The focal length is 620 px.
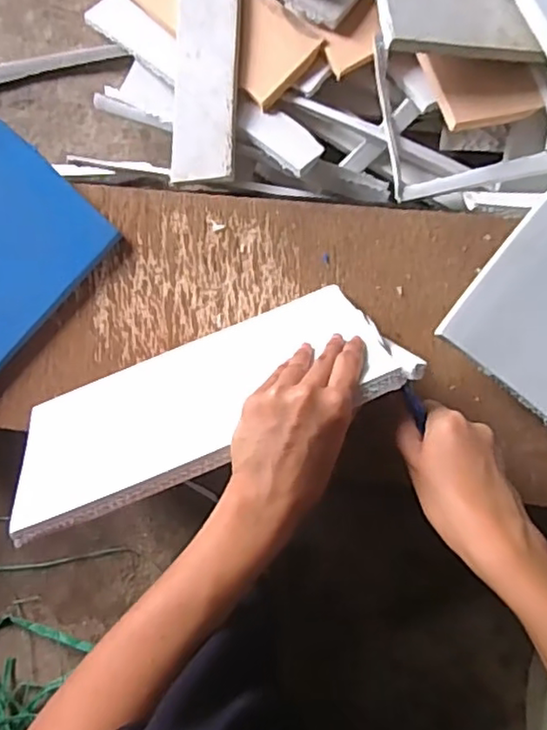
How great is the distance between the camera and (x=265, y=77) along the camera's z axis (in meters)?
0.564

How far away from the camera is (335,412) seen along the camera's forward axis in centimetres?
37.5

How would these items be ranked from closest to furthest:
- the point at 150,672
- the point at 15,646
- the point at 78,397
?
the point at 150,672 → the point at 78,397 → the point at 15,646

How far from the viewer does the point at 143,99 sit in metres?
0.589

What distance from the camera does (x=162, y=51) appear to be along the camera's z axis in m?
0.585

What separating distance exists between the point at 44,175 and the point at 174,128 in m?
0.122

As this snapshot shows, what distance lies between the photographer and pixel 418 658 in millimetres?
601

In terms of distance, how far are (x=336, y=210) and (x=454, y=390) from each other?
0.178 meters

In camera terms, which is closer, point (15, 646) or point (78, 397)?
point (78, 397)

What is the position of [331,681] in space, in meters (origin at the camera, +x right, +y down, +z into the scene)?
(0.054, 0.305, 0.589)

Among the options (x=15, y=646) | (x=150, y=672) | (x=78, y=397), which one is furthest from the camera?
(x=15, y=646)

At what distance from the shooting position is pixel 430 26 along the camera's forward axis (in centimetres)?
50.1

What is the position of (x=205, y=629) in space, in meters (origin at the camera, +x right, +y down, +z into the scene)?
(-0.039, 0.148, 0.337)

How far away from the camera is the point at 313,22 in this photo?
55.7 cm

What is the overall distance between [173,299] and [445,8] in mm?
312

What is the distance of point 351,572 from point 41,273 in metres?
0.412

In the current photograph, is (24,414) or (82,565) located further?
(82,565)

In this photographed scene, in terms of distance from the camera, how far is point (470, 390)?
1.706 feet

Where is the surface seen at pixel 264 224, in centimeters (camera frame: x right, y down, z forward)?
(-1.0, -11.8, 54.3)

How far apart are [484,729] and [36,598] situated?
0.448 metres

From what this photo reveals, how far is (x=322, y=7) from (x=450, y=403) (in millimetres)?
350

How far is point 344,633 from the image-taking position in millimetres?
603
